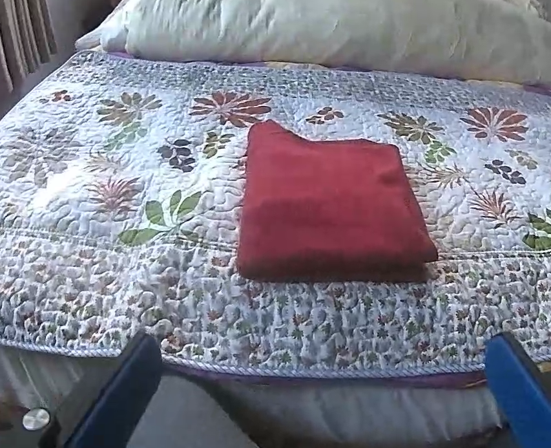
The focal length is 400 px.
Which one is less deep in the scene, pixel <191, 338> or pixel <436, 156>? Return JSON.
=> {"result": "pixel <191, 338>"}
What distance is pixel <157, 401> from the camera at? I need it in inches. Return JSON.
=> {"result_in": 14.9}
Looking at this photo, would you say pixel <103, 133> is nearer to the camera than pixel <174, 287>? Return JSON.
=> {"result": false}
